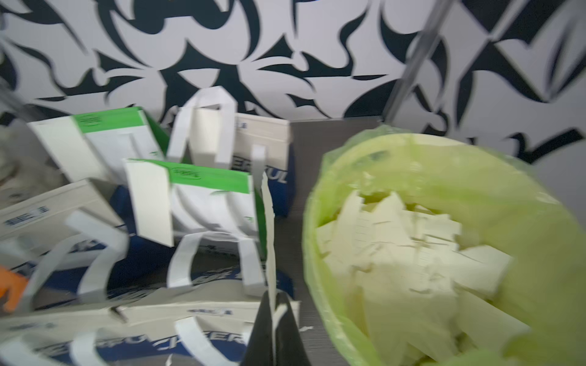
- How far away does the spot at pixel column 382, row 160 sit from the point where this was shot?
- That's 10 inches.
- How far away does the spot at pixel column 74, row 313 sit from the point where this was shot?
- That's 9 inches.
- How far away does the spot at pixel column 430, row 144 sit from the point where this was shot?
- That's 9 inches.
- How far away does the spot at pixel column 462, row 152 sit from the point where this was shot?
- That's 9 inches.
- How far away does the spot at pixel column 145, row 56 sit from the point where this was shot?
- That's 22 inches.
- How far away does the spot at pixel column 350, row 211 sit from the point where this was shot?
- That's 11 inches.
